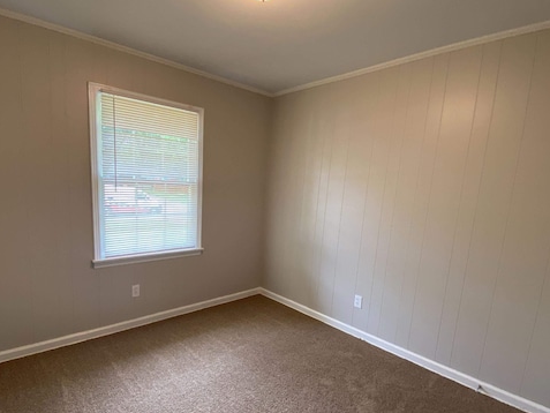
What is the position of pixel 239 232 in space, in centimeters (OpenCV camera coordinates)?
(-43, 31, 354)

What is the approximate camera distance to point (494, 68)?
7.60ft

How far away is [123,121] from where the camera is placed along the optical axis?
252cm

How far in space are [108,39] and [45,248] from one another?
65.7 inches

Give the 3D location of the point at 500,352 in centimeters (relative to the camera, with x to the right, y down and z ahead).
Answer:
(152, 101, 224)

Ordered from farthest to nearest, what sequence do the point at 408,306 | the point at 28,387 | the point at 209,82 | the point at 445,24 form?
the point at 209,82
the point at 408,306
the point at 445,24
the point at 28,387

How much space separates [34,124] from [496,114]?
124 inches

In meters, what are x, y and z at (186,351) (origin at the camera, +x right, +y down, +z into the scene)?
(-0.74, 1.19, 2.39)

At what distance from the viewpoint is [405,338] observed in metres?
2.66

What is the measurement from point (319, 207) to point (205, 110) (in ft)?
4.91

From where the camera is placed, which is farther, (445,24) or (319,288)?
(319,288)

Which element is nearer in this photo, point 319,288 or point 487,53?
point 487,53

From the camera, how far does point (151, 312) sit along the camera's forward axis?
9.25 ft

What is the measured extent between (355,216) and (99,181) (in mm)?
2246

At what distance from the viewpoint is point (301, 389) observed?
6.78 ft

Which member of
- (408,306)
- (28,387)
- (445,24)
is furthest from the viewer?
(408,306)

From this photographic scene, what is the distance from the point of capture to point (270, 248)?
376 centimetres

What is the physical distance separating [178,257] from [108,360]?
3.63 ft

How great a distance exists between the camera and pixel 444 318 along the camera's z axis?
2.47 m

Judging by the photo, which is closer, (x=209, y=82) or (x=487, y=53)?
(x=487, y=53)

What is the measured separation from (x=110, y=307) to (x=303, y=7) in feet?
8.74

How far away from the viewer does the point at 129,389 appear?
186cm

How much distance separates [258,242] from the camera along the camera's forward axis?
3.79 m
